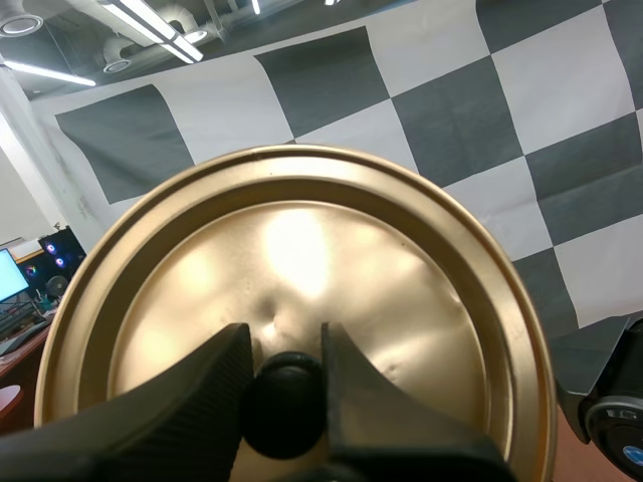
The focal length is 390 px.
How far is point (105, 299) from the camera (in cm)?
14.5
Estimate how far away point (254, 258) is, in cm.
15.5
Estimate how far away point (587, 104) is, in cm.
57.7
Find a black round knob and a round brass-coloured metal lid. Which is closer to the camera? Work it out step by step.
Black round knob: at (284, 401), depth ≈ 11.4 cm
Round brass-coloured metal lid: at (284, 240), depth ≈ 15.5 cm
Comparison: 11.4 < 15.5
Closer to the camera: black round knob
